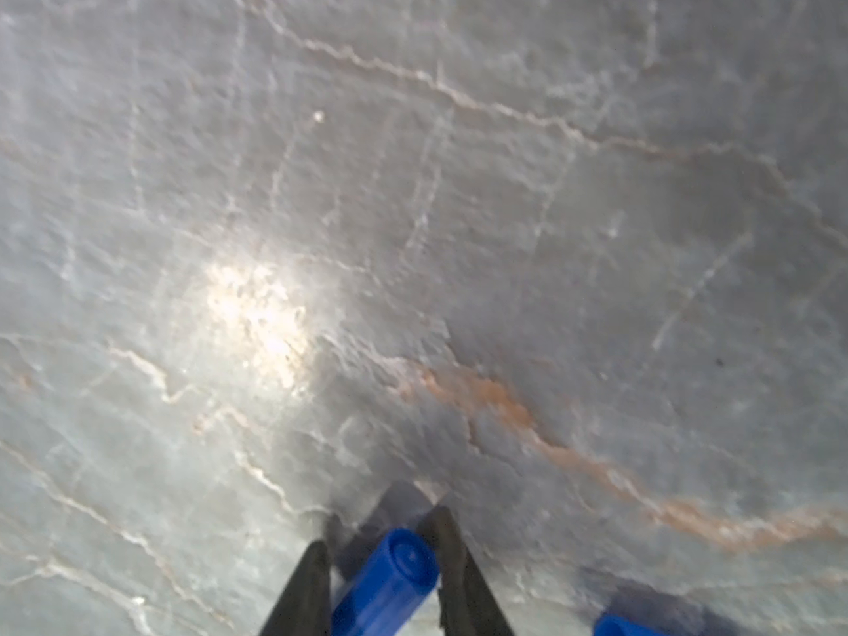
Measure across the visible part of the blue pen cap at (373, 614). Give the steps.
Real size ≈ 1.3 cm
Endpoints: (346, 592), (396, 633)
Size in pixels = √((396 - 346)² + (633 - 592)²) = 65 px
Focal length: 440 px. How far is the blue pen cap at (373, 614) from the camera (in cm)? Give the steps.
Depth = focal length × real size / size in pixels = 440 × 1.3 / 65 = 8.8 cm
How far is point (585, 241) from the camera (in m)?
0.072
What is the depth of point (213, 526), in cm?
10.0
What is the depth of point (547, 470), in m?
0.087
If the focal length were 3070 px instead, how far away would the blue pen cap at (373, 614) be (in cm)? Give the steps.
Depth = focal length × real size / size in pixels = 3070 × 1.3 / 65 = 61.4 cm
